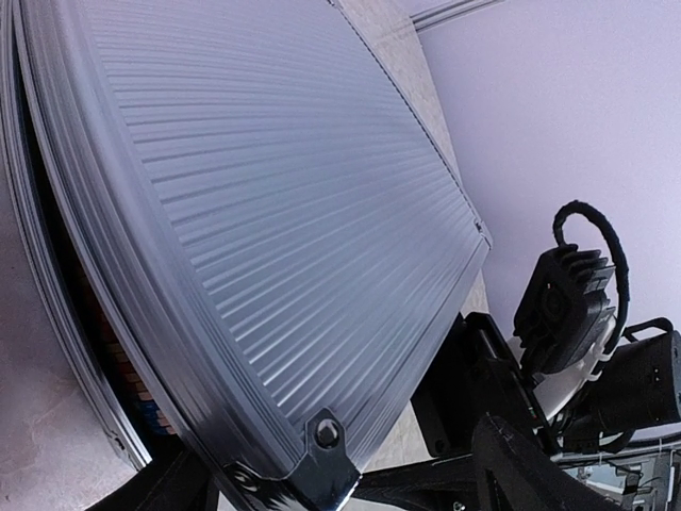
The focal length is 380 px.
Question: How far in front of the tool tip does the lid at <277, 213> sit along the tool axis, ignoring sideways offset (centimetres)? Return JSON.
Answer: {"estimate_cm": 3.5}

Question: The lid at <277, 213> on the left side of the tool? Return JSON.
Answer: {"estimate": true}

